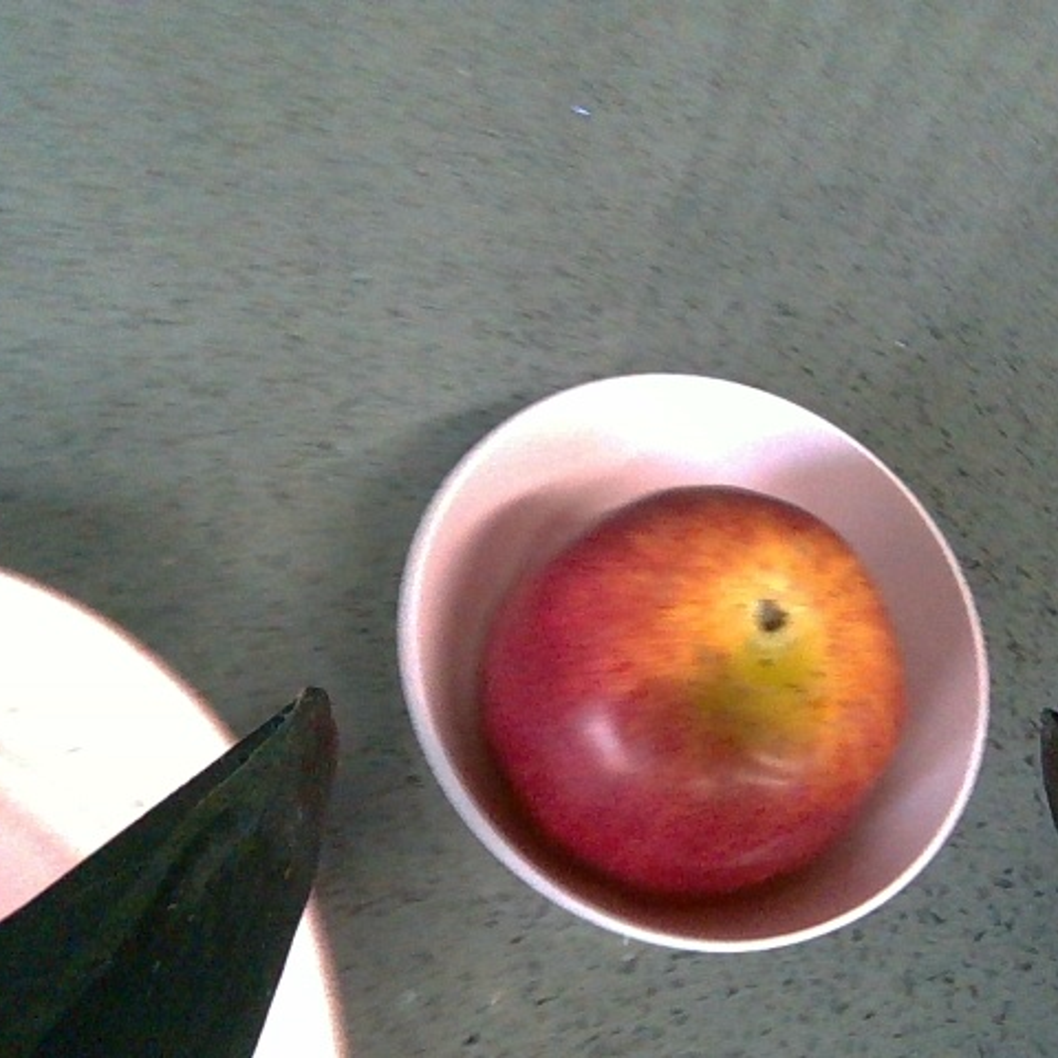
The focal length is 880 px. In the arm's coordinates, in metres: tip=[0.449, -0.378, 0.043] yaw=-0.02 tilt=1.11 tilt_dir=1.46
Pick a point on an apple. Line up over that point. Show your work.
Apple: at (691, 686)
Where the gripper would land: (585, 845)
Offset right in the picture ≈ 0.012 m
Offset up in the picture ≈ 0.018 m
Picture right, in the arm's axes = (cos(yaw), sin(yaw)) = (cos(-0.02), sin(-0.02)) = (1.000, -0.020)
Picture up, in the arm's axes = (-sin(yaw), cos(yaw)) = (0.020, 1.000)
Move = offset right · picture right + offset up · picture up = 0.012 · (1.000, -0.020) + 0.018 · (0.020, 1.000) = (0.012, 0.018) m
Target = tip + move = (0.449, -0.378) + (0.012, 0.018) = (0.461, -0.360) m
Length of the move = √(0.012² + 0.018²) = 0.022 m
Lined up already (within 0.02 m)? 0.022 ≥ 0.02, so no
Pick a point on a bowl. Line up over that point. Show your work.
Bowl: at (503, 519)
Where the gripper would land: (585, 845)
Offset right in the picture ≈ -0.017 m
Offset up in the picture ≈ 0.068 m
Picture right, in the arm's axes = (cos(yaw), sin(yaw)) = (cos(-0.02), sin(-0.02)) = (1.000, -0.020)
Picture up, in the arm's axes = (-sin(yaw), cos(yaw)) = (0.020, 1.000)
Move = offset right · picture right + offset up · picture up = -0.017 · (1.000, -0.020) + 0.068 · (0.020, 1.000) = (-0.016, 0.068) m
Target = tip + move = (0.449, -0.378) + (-0.016, 0.068) = (0.433, -0.310) m
Length of the move = √((-0.016)² + 0.068²) = 0.070 m
Lined up already (within 0.02 m)? 0.070 ≥ 0.02, so no
